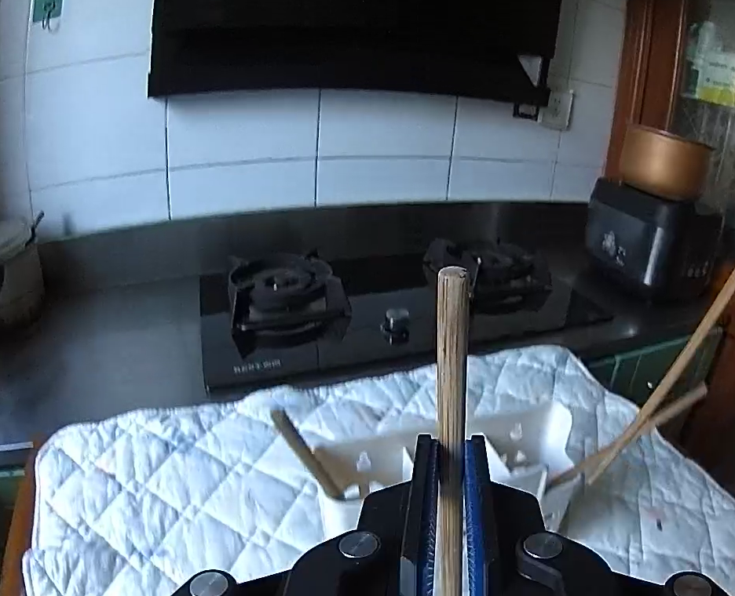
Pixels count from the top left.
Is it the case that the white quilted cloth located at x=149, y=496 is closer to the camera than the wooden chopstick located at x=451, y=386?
no
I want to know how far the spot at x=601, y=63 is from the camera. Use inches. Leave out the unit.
44.8
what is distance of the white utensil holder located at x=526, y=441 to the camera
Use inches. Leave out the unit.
14.2
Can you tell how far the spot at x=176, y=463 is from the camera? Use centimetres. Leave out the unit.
47.3
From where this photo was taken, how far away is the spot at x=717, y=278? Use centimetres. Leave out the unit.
97.2
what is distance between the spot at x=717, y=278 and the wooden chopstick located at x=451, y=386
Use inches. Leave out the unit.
47.3
